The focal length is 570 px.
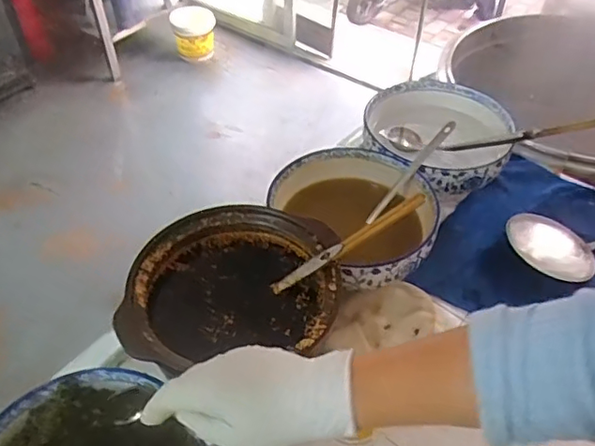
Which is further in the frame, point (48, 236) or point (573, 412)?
point (48, 236)

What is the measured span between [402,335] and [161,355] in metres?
0.33

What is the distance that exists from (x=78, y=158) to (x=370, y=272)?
1.66 m

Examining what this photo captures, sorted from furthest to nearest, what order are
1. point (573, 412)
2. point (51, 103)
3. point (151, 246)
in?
point (51, 103) > point (151, 246) > point (573, 412)

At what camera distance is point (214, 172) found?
212.8 centimetres

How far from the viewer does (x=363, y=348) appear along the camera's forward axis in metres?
0.73

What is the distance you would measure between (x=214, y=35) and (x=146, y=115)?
564 millimetres

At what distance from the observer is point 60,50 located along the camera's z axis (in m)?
2.11

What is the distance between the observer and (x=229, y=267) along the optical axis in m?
0.67

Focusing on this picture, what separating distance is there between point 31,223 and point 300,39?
135.5 cm

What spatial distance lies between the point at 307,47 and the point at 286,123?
41.0 centimetres

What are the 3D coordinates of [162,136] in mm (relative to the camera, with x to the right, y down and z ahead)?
(-509, -328, 2153)

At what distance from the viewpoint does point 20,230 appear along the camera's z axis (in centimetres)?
213.7

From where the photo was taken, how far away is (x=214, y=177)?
6.973ft

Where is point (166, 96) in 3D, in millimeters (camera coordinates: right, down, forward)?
(-523, -508, 2277)

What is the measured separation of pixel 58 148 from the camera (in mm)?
2050

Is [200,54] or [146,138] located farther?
[200,54]

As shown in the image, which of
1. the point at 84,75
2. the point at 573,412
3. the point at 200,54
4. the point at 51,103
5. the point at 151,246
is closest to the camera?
the point at 573,412

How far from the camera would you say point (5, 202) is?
2060 millimetres

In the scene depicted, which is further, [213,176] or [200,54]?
[200,54]

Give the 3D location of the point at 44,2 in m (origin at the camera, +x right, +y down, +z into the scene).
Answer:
(-0.912, -0.797, 2.056)

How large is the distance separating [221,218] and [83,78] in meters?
1.76

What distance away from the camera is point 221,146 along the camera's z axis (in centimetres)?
218.7
